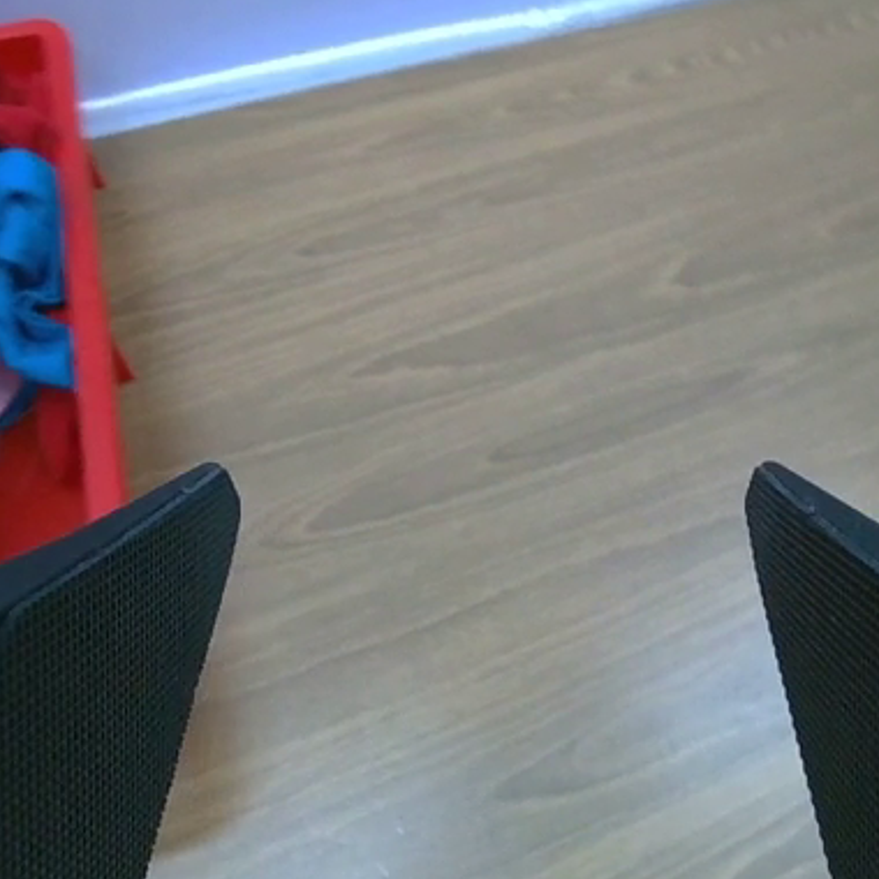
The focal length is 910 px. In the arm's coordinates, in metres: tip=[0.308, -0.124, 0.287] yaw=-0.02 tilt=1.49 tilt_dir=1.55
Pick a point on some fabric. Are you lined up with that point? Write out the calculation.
Fabric: pixel (5, 227)
Spot straight below the gripper: (486, 801)
Error right in the image: about -0.224 m
Error up in the image: about 0.222 m
Image right, in the arm's axes = (cos(yaw), sin(yaw)) = (cos(-0.02), sin(-0.02)) = (1.000, -0.020)
Image up, in the arm's axes = (-sin(yaw), cos(yaw)) = (0.020, 1.000)
Move = error right * image right + error up * image up = -0.224 * (1.000, -0.020) + 0.222 * (0.020, 1.000) = (-0.220, 0.226) m
New position = tip + move = (0.308, -0.124) + (-0.220, 0.226) = (0.088, 0.102) m
Distance to move = sqrt((-0.220)^2 + 0.226^2) = 0.315 m
Lined up (within 0.02 m)? 0.315 >= 0.02, so no
